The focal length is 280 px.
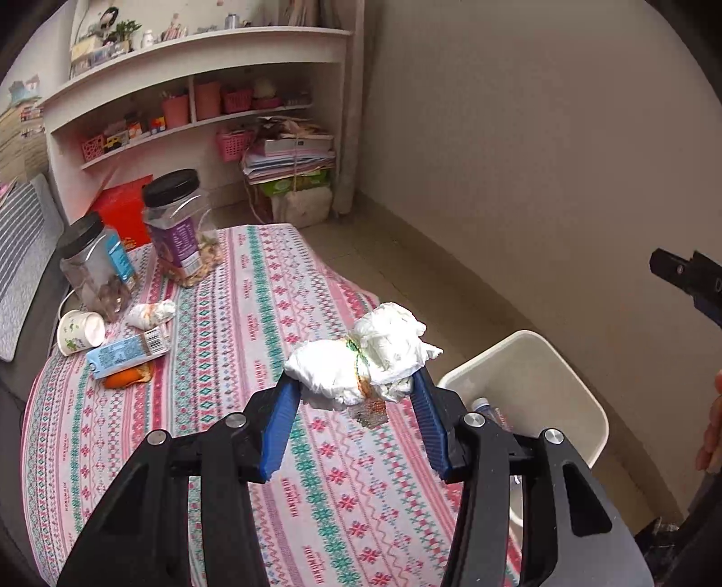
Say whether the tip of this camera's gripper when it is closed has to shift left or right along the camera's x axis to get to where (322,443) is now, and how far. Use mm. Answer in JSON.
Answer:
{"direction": "left", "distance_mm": 32}

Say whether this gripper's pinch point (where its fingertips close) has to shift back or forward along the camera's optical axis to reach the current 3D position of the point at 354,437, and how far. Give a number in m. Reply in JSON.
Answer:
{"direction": "forward", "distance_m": 0.122}

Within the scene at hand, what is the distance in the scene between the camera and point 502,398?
0.426 metres

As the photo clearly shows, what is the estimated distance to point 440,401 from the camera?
87 mm

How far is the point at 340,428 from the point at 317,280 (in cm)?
22.3

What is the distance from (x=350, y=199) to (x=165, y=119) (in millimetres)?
819

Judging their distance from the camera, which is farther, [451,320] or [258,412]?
[451,320]

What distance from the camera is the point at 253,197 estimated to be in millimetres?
935

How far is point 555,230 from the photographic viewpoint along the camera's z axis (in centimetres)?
49.0

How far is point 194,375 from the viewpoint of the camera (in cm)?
28.6

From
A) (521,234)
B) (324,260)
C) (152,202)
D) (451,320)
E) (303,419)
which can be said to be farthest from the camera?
(324,260)

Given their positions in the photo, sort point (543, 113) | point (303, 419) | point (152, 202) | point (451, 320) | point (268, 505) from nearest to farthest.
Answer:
1. point (268, 505)
2. point (303, 419)
3. point (152, 202)
4. point (543, 113)
5. point (451, 320)

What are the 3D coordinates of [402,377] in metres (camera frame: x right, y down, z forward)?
(0.018, 0.030, 0.102)

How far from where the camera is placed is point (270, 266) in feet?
1.389

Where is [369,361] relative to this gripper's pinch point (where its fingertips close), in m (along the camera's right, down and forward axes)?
(0.006, -0.011, -0.027)

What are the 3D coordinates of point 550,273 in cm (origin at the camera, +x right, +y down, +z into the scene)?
(45.7, -6.0, 53.4)

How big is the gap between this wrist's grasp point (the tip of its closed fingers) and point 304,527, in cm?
18.1

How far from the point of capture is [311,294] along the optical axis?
0.391m

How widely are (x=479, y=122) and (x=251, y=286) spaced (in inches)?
25.55

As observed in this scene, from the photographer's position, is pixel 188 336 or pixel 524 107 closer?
pixel 188 336

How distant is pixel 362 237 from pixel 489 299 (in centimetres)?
50.2

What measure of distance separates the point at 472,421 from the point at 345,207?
1043 millimetres

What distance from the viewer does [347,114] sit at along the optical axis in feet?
2.614

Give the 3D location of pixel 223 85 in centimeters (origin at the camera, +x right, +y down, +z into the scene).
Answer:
(-51.4, -83.0, 74.8)

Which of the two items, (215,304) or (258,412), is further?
(215,304)

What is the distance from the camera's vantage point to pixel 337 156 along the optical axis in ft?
2.989

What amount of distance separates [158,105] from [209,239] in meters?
0.858
